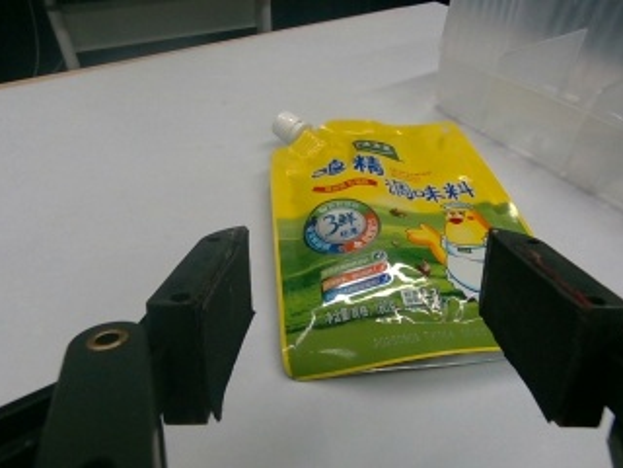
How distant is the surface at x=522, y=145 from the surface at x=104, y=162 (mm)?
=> 308
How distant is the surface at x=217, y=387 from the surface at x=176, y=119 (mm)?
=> 309
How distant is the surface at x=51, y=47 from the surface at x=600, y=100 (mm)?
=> 1698
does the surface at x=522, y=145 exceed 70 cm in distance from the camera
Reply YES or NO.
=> NO.
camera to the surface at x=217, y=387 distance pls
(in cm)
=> 7.6
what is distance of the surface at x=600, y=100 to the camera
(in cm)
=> 27.7
